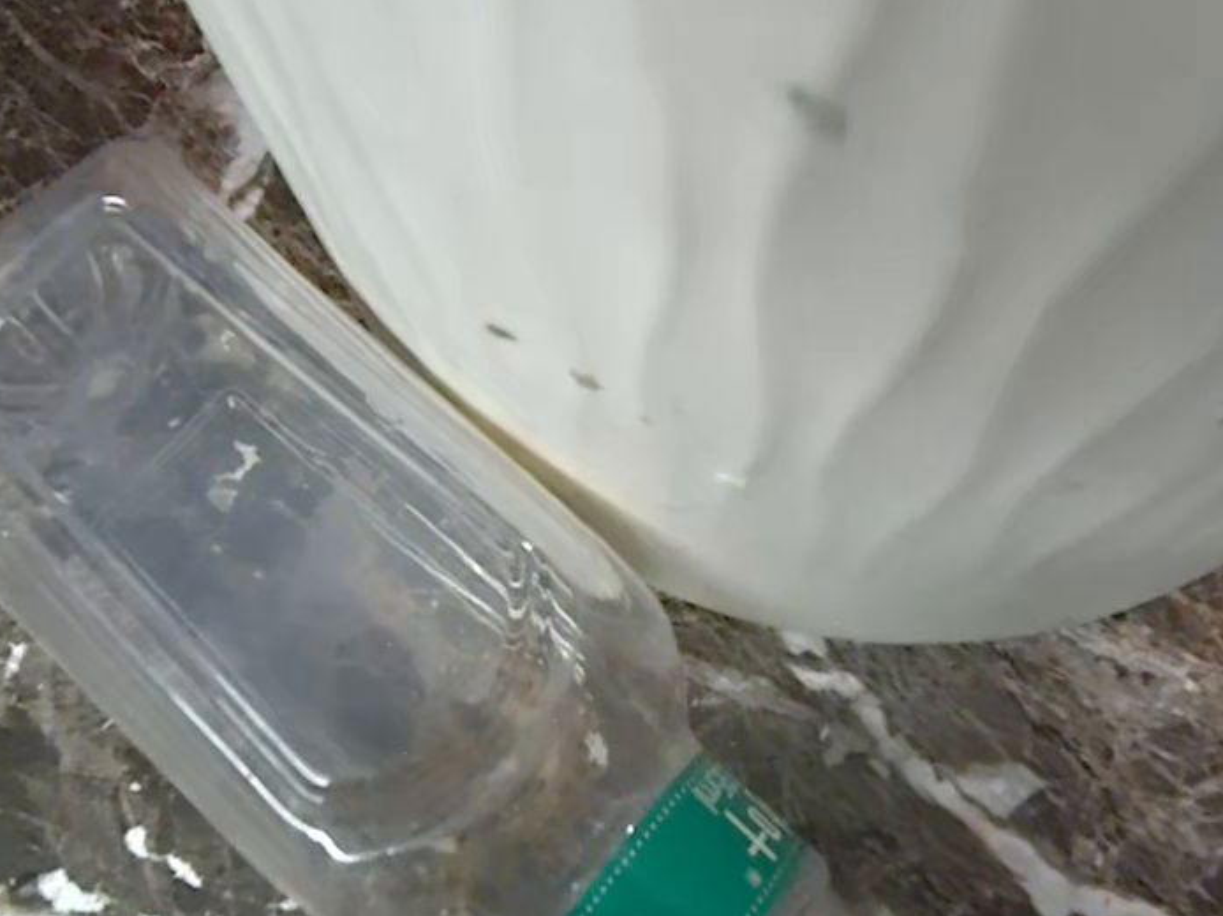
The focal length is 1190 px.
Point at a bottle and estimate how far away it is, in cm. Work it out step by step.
Position in the image: (344, 620)
Endpoints: (283, 892), (598, 540)
Size in pixels = √((598 − 283)² + (892 − 540)²) = 472 px
Physical size ≈ 5.6 cm
Depth = focal length × physical size ÷ size in pixels = 1190 × 5.6 ÷ 472 = 14.1 cm
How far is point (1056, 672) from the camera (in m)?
0.20
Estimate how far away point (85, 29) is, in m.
0.24
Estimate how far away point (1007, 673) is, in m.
0.20
